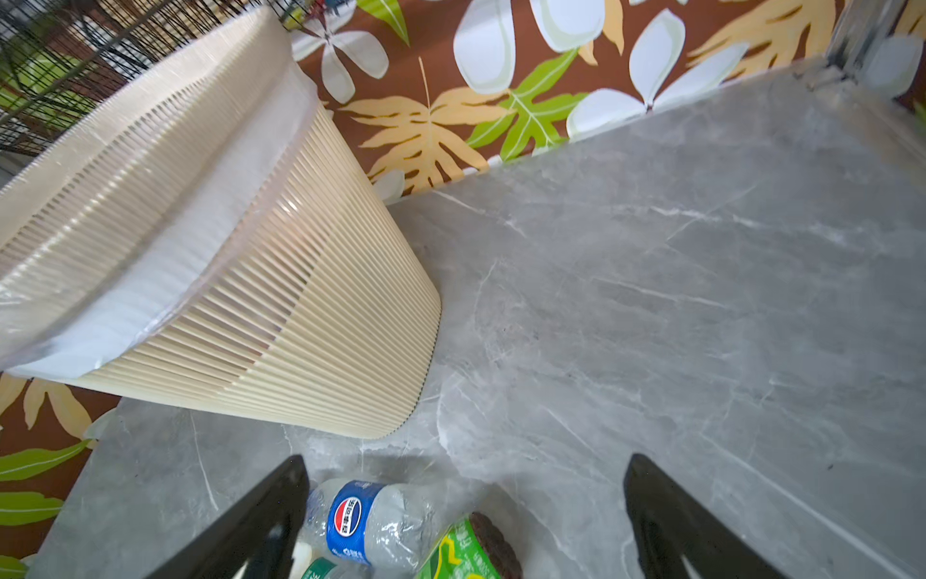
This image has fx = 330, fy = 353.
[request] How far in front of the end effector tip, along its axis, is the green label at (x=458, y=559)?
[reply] About 6.2 cm
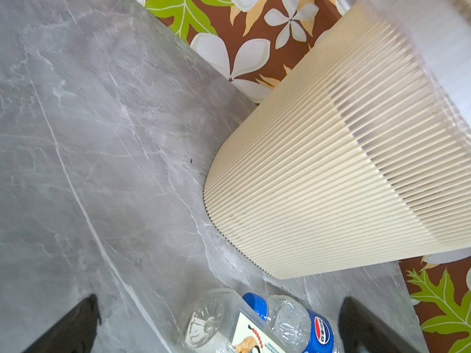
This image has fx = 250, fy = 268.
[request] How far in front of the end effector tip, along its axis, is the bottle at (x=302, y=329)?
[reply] About 10.6 cm
